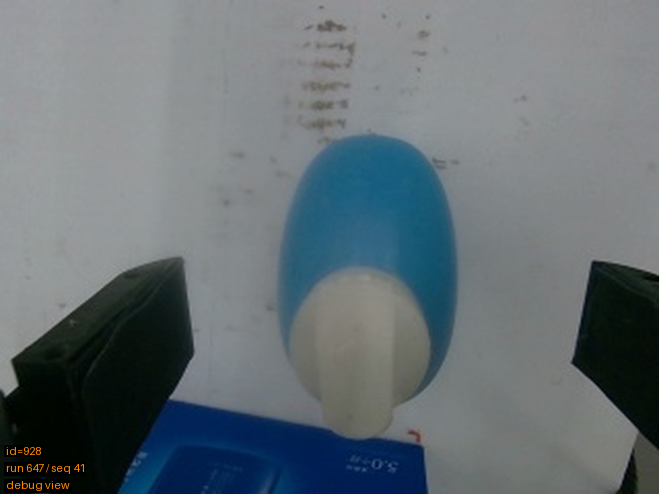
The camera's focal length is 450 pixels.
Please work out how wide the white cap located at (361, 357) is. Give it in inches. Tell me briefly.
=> The white cap located at (361, 357): about 1.2 inches.
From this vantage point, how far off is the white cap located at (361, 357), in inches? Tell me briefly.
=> The depth is 3.8 inches.
